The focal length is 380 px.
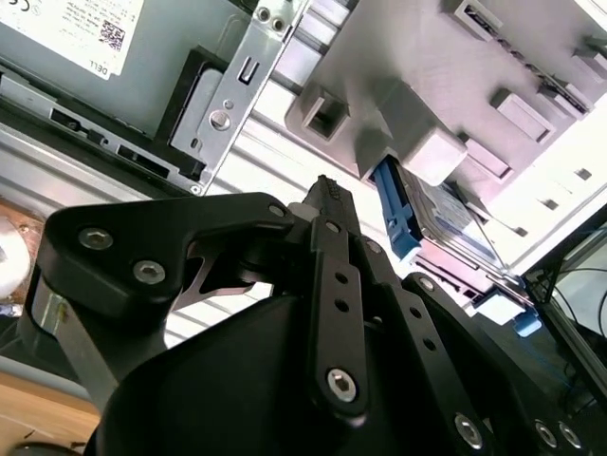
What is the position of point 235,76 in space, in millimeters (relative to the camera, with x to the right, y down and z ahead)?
(-29, -65, 164)

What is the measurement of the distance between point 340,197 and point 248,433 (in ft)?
0.348

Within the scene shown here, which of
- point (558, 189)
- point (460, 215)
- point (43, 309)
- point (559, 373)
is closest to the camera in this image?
point (43, 309)

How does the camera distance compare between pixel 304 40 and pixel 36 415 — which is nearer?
pixel 304 40

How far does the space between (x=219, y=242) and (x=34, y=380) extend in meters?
0.988

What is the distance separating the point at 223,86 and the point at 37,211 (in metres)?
0.351

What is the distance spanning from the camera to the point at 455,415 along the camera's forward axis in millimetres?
66

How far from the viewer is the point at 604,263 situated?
1238 millimetres

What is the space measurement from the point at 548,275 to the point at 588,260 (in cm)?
19.1

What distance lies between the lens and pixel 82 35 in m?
0.168

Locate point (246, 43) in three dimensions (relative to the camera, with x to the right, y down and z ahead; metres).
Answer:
(-0.024, -0.077, 0.157)

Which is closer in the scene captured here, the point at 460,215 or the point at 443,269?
the point at 443,269

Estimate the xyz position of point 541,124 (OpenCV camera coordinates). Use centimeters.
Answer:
(20.6, -8.7, 32.1)

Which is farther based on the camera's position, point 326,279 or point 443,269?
point 443,269

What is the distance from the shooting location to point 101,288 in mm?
69

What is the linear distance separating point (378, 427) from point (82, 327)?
0.189 ft

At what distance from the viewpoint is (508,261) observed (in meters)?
0.421

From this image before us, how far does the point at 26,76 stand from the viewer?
0.177m

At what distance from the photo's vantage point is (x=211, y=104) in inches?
6.70

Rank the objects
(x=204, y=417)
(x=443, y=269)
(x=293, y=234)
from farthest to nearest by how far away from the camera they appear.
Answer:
(x=443, y=269), (x=293, y=234), (x=204, y=417)

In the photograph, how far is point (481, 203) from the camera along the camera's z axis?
1.178 feet

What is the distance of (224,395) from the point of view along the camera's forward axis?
0.200 feet

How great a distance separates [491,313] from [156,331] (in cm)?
23.6
